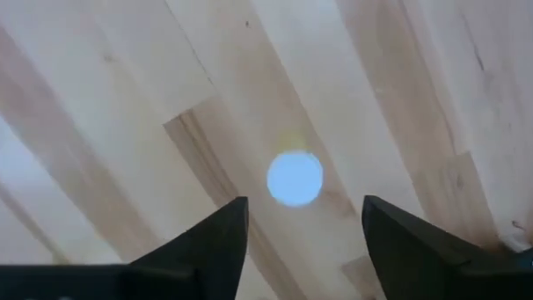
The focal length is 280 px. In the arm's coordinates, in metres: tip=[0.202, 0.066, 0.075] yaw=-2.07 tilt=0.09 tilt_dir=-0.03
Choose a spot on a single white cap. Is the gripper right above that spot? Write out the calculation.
Single white cap: at (295, 179)
Going straight down, the gripper lands at: (304, 185)
Gap right in the image ≈ -0.005 m
Gap up in the image ≈ 0.003 m
Image right, in the arm's axes = (cos(yaw), sin(yaw)) = (cos(-2.07), sin(-2.07)) = (-0.479, -0.878)
Image up, in the arm's axes = (-sin(yaw), cos(yaw)) = (0.878, -0.479)
Move = gap right × image right + gap up × image up = -0.005 × (-0.479, -0.878) + 0.003 × (0.878, -0.479) = (0.005, 0.003) m
New position = tip + move = (0.202, 0.066) + (0.005, 0.003) = (0.207, 0.069) m
Distance to move = √(0.005² + 0.003²) = 0.006 m
Lined up (within 0.02 m)? 0.006 < 0.02, so yes
